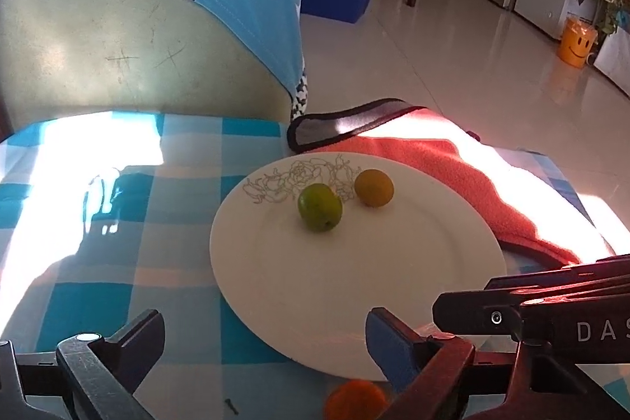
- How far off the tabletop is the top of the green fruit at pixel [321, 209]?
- 0.026 m
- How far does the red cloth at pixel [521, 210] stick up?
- 0.032 m
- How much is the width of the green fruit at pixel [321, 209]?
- 0.028 m
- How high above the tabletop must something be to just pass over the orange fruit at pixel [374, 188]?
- 0.026 m
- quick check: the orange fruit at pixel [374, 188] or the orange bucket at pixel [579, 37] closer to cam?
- The orange fruit
